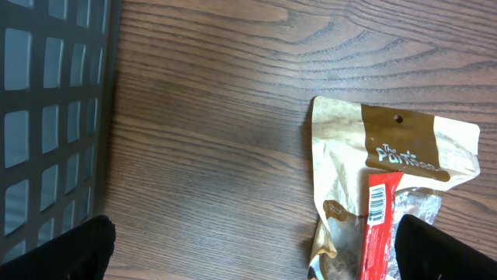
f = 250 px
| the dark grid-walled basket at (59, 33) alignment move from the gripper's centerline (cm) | left 10.4, up 6.5 |
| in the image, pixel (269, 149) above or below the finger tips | above |
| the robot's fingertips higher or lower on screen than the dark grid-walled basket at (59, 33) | lower |
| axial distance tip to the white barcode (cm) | 9.1 |
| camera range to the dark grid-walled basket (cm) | 13.7 |
